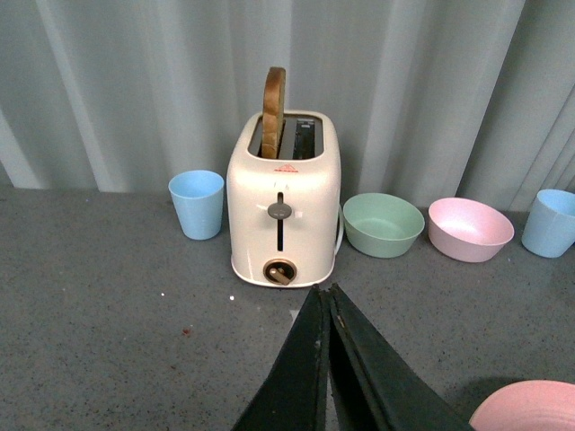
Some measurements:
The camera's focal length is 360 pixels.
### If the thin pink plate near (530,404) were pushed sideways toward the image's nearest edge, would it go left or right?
right

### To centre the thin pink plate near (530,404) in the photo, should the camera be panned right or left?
right

